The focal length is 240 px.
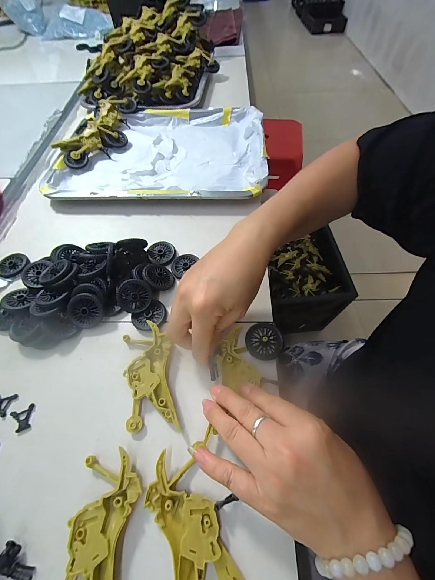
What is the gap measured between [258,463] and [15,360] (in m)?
0.26

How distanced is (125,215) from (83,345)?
202 mm

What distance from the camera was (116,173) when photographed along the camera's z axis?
1.384 ft

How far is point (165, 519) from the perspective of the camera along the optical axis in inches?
7.11

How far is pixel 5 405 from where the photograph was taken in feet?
0.77

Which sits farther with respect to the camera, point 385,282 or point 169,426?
point 385,282

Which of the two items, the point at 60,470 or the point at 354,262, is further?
the point at 354,262

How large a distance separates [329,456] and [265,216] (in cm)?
19.3

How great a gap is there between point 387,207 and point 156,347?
275 mm

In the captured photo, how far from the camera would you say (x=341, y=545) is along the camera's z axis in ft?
0.48

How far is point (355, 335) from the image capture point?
1.21m

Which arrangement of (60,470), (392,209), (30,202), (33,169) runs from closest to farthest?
(60,470) → (392,209) → (30,202) → (33,169)

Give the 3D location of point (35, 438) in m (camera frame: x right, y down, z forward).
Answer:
(-0.165, 0.134, 0.221)

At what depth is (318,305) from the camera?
0.85m

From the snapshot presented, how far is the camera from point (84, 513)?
18.3 centimetres

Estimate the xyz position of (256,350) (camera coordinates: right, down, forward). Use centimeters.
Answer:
(3.9, 6.1, 24.3)

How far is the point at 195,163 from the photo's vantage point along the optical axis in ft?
1.41

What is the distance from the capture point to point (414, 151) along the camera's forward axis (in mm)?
214

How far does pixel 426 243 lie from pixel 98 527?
0.36 m

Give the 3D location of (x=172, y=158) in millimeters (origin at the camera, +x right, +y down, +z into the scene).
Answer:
(-80, -236, 440)

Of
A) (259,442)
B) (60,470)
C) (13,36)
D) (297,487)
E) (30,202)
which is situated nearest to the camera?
(297,487)

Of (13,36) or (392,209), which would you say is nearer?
(392,209)

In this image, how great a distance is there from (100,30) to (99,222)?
0.95m
